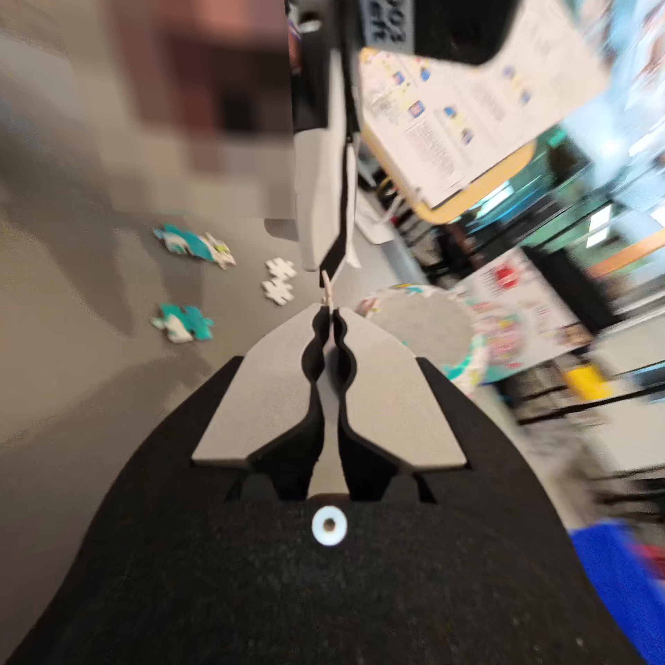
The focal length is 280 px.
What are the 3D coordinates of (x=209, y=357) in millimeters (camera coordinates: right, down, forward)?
(-89, 18, 200)

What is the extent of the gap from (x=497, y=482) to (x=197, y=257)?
0.255 metres

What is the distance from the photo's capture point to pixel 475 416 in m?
0.074

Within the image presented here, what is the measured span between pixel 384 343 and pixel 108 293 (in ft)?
0.588

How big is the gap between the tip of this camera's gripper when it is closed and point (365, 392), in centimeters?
6.9

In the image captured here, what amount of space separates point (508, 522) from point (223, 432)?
2.50 inches

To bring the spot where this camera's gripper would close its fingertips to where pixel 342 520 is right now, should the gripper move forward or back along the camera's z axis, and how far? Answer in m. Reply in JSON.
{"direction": "back", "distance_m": 0.093}

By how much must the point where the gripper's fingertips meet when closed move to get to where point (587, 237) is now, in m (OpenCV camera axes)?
(4.377, -1.629, 4.651)

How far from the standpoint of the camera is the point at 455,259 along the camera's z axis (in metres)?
2.470

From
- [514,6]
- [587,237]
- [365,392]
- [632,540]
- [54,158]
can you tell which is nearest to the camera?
[365,392]

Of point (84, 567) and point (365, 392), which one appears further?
point (365, 392)

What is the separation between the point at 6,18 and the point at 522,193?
611.3cm

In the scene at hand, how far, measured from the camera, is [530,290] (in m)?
0.472

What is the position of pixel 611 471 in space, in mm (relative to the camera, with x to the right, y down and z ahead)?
(4705, 2342, 4711)

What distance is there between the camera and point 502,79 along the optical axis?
49.5 cm

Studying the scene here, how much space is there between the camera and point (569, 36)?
0.520 m

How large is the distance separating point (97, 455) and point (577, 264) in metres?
1.860

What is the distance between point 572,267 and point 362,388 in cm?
179.8

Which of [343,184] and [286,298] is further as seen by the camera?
[286,298]

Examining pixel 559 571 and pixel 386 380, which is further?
pixel 386 380

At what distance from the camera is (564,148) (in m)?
4.332

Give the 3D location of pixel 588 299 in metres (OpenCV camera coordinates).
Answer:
(1.244, -0.159, 1.355)

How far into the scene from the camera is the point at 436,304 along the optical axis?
0.751 feet

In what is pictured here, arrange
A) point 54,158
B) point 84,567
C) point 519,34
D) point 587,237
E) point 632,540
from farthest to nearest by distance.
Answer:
point 587,237 > point 632,540 > point 519,34 > point 54,158 > point 84,567

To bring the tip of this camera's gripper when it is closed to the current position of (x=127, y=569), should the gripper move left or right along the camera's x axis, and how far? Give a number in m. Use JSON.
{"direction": "left", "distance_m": 0.032}

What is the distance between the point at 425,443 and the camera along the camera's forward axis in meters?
0.067

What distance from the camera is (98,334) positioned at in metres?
0.160
